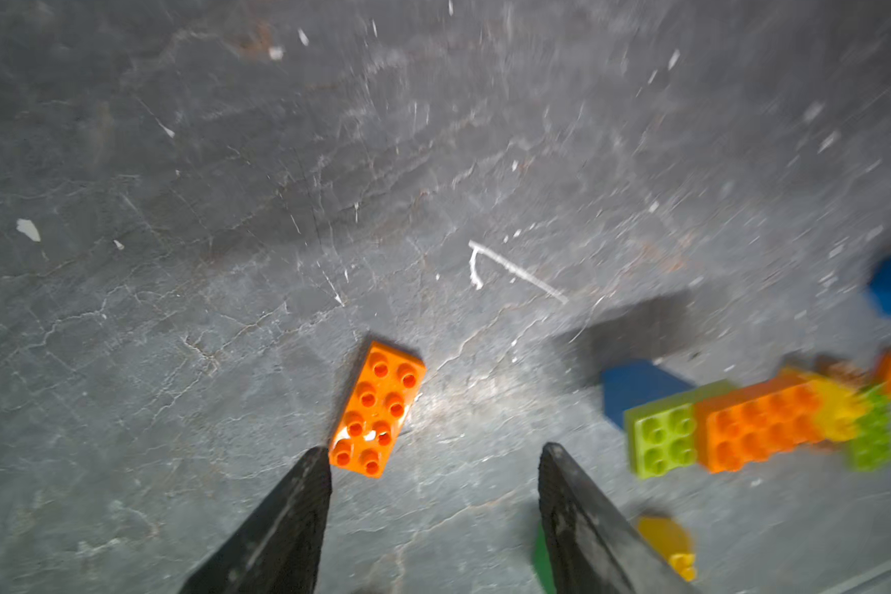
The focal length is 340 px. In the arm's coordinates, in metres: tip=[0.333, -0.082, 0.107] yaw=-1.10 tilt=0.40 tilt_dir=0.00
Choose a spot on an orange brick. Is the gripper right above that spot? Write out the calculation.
Orange brick: pixel (392, 372)
Where the gripper would land: (402, 360)
Error right in the picture ≈ -0.004 m
Error up in the picture ≈ -0.006 m
Picture right, in the arm's axes = (cos(yaw), sin(yaw)) = (cos(-1.10), sin(-1.10)) = (0.454, -0.891)
Picture up, in the arm's axes = (-sin(yaw), cos(yaw)) = (0.891, 0.454)
Move = error right · picture right + error up · picture up = -0.004 · (0.454, -0.891) + (-0.006) · (0.891, 0.454) = (-0.007, 0.001) m
Target = tip + move = (0.333, -0.082) + (-0.007, 0.001) = (0.326, -0.081) m
Length of the move = √((-0.007)² + 0.001²) = 0.007 m
Lined up (within 0.02 m)? 0.007 < 0.02, so yes
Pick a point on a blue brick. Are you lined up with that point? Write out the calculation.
Blue brick: pixel (636, 383)
Where the gripper would land: (402, 360)
Error right in the picture ≈ 0.138 m
Error up in the picture ≈ -0.021 m
Picture right, in the arm's axes = (cos(yaw), sin(yaw)) = (cos(-1.10), sin(-1.10)) = (0.454, -0.891)
Picture up, in the arm's axes = (-sin(yaw), cos(yaw)) = (0.891, 0.454)
Move = error right · picture right + error up · picture up = 0.138 · (0.454, -0.891) + (-0.021) · (0.891, 0.454) = (0.044, -0.132) m
Target = tip + move = (0.333, -0.082) + (0.044, -0.132) = (0.377, -0.214) m
Length of the move = √(0.044² + (-0.132)²) = 0.139 m
Lined up (within 0.02 m)? 0.139 ≥ 0.02, so no
